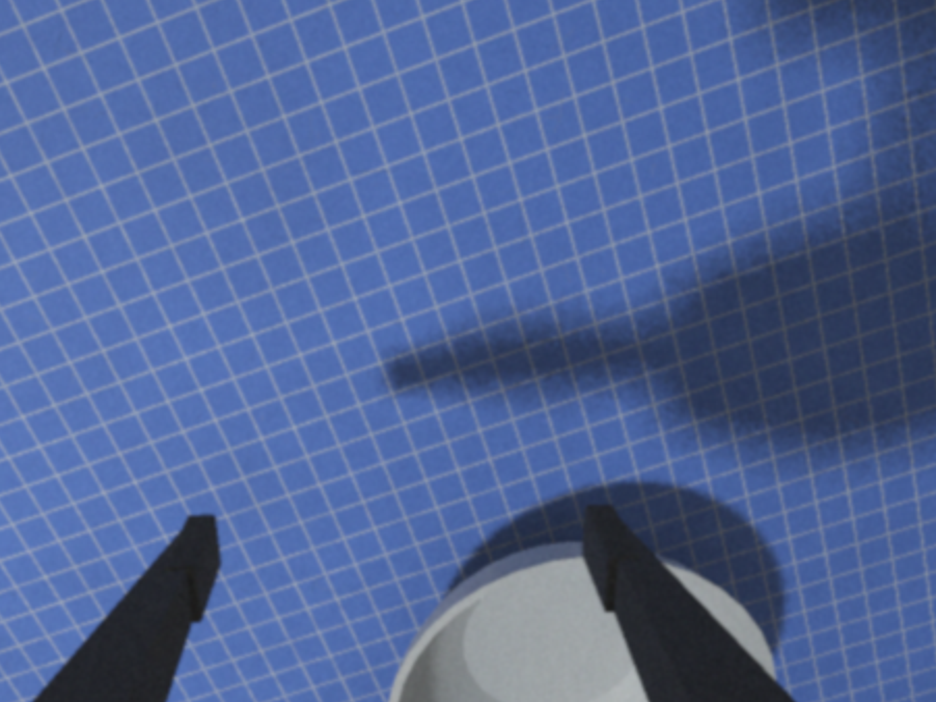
Question: how much left or right till im lined up with the bowl at pixel <536, 651>
I need it in meters.
Answer: 0.052 m right

Question: how much left or right till im lined up with point <478, 304>
I need it in meters.
Answer: 0.026 m right

Question: how much left or right till im lined up with point <604, 466>
I need it in meters.
Answer: 0.071 m right

Question: If I want the jaws centered on the bowl at pixel <536, 651> vertically in the wrist view, how far up or down do I go? I need it in meters.
Answer: 0.107 m down

